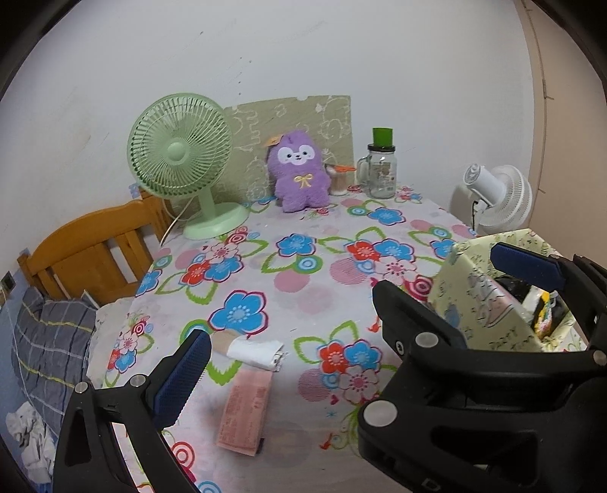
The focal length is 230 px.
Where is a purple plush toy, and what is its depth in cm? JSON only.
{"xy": [300, 171], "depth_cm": 52.1}
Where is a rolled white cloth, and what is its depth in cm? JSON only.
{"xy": [256, 350], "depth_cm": 23.3}
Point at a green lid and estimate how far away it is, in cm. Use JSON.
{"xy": [382, 138], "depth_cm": 49.3}
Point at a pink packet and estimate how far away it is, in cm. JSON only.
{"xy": [245, 410], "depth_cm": 18.7}
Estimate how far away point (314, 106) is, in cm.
53.6
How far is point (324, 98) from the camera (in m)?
0.53
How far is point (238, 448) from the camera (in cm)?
15.8
